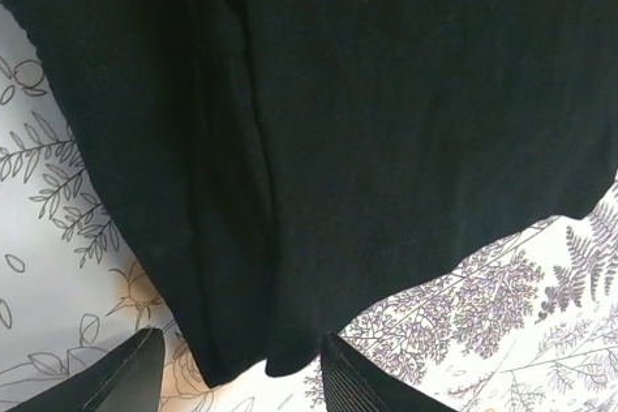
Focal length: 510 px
Prompt: What is the Euclidean distance from the gripper fingertips to the black cloth near column 307, row 136 (centimeters)? Digits only.
Response: 6.1

